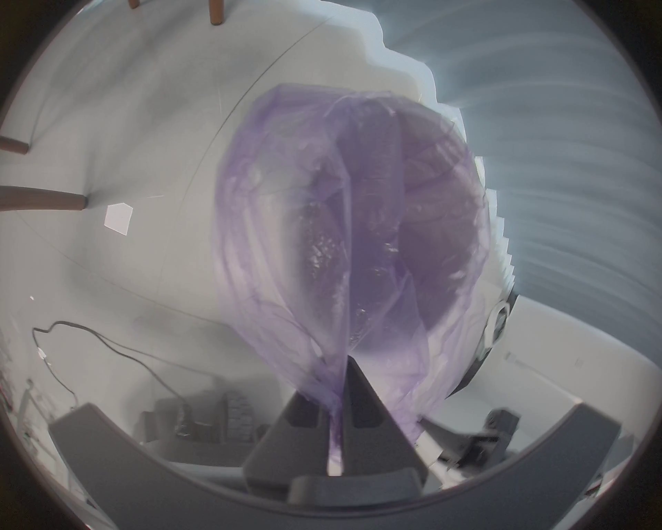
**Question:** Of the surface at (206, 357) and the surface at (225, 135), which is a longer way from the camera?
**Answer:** The surface at (206, 357) is farther.

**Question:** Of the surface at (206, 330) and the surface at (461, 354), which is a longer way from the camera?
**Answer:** The surface at (461, 354) is farther.

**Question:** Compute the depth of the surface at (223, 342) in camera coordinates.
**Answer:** 32.7 cm, roughly.

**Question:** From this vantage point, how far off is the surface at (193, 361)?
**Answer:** 30.6 cm, roughly.

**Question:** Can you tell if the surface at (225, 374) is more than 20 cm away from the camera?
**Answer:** yes

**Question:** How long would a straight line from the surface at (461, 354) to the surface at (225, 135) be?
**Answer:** roughly 147.7 cm

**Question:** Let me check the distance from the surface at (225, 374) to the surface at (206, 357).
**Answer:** Roughly 6.9 cm in a straight line.

